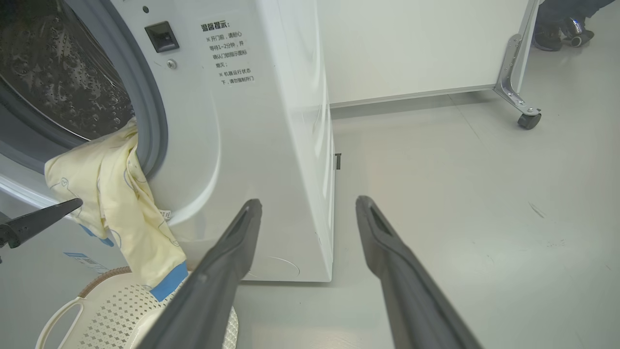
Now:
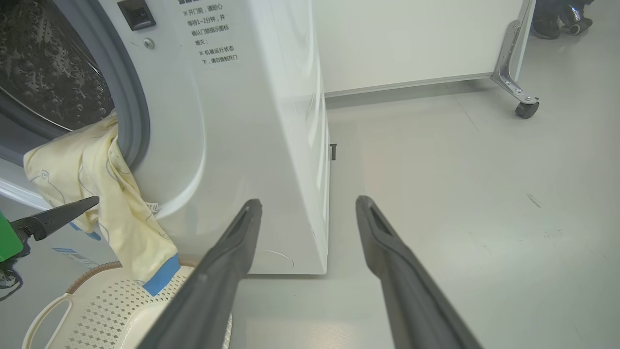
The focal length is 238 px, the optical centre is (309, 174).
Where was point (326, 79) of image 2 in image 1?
[331, 90]
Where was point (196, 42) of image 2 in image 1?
[217, 65]
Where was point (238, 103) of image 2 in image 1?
[252, 119]
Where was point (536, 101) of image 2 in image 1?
[538, 112]
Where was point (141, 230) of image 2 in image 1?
[152, 236]
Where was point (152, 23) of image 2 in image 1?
[176, 46]
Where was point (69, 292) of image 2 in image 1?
[81, 295]
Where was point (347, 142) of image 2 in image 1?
[351, 152]
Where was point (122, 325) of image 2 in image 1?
[130, 329]
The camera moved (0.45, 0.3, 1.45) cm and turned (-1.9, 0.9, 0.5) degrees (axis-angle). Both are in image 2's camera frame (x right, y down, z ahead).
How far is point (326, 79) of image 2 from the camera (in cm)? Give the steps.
In image 1: (331, 90)
Lens distortion: small
Without the rotation = (331, 90) rotated by (1.9, -0.9, -0.5) degrees = (327, 81)
Disparity in y = 81 - 79 = 2 px, too small to triangulate
Depth by eye ~ 76.6 cm
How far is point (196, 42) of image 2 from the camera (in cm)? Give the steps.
In image 1: (217, 65)
Lens distortion: small
Without the rotation = (217, 65) rotated by (1.9, -0.9, -0.5) degrees = (210, 55)
Disparity in x = 210 - 196 = 14 px
Pixels from centre = 210 - 309 = -99 px
Depth = (focal length * move right - pixels from centre * move ahead) / disparity = (238 * 0.45 - (-99) * 1.45) / 14 = (107.1 - (-143.55)) / 14 = 250.65 / 14 = 17.9 cm
